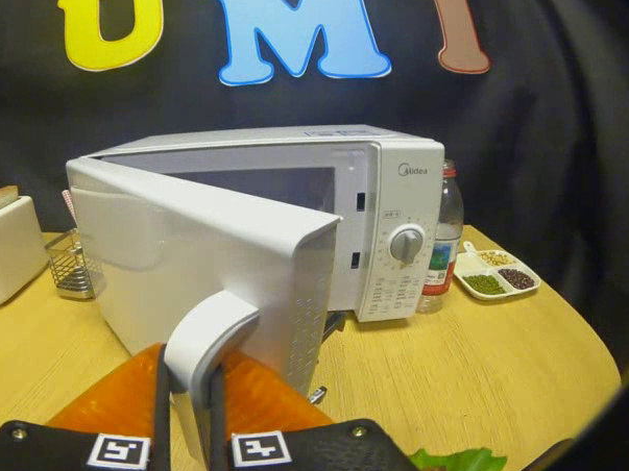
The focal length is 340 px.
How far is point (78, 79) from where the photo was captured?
0.562 m

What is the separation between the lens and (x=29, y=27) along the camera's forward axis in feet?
1.576

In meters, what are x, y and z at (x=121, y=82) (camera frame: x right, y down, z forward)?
(-0.391, -0.386, 0.580)

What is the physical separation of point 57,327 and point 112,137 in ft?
1.661

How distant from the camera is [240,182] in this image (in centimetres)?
35.5

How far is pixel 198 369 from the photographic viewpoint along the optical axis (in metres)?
0.107

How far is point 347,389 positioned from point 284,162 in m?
0.275

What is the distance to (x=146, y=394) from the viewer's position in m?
0.090

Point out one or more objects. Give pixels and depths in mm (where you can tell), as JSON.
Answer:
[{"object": "bottle", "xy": [443, 241], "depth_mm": 407}, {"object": "white microwave", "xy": [347, 211]}, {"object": "wire basket", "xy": [71, 267]}]

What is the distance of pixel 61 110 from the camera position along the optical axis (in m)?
0.586

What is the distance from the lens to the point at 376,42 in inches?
22.94

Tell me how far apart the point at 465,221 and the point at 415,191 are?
1.572 feet

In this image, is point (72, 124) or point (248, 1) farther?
point (72, 124)

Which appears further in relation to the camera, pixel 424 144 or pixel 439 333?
pixel 439 333

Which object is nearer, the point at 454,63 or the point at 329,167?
the point at 329,167

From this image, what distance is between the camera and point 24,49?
501 millimetres

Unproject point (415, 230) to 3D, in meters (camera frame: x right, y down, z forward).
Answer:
(0.111, -0.004, 0.359)

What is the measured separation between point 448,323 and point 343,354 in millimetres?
156
